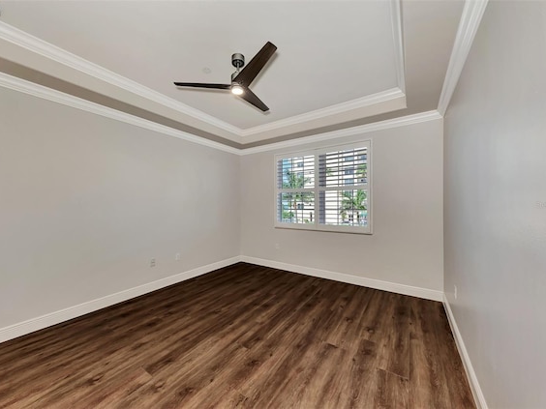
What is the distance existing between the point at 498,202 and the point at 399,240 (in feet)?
7.60

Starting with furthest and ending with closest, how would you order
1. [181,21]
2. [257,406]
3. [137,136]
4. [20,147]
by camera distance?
1. [137,136]
2. [20,147]
3. [181,21]
4. [257,406]

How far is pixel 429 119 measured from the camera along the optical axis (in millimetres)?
3196

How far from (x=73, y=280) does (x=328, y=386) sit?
286 cm

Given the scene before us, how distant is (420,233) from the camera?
10.7 feet

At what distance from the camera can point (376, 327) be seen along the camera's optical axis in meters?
2.46

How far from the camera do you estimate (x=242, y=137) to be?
14.5 ft

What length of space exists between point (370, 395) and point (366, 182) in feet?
9.14

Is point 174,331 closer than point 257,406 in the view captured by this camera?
No

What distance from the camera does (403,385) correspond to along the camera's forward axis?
168cm

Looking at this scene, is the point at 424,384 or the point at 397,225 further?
the point at 397,225

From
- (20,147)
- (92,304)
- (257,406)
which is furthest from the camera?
(92,304)

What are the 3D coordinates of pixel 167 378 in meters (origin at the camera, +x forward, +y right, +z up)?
(1.66, -0.80, -1.31)

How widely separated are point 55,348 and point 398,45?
13.4 feet

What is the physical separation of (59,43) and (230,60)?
1.55m

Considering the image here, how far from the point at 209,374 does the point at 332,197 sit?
3.08 m

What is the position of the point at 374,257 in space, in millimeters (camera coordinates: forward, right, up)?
(3582, 1534, -816)

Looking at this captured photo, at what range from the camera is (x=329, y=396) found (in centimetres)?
156

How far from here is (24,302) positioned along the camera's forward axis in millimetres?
2142

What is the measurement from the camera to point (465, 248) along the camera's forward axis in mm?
1924

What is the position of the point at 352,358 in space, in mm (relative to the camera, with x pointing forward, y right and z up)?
(1962, 665, -1301)

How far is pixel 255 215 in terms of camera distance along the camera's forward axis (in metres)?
4.87

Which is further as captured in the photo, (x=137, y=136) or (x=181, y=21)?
(x=137, y=136)
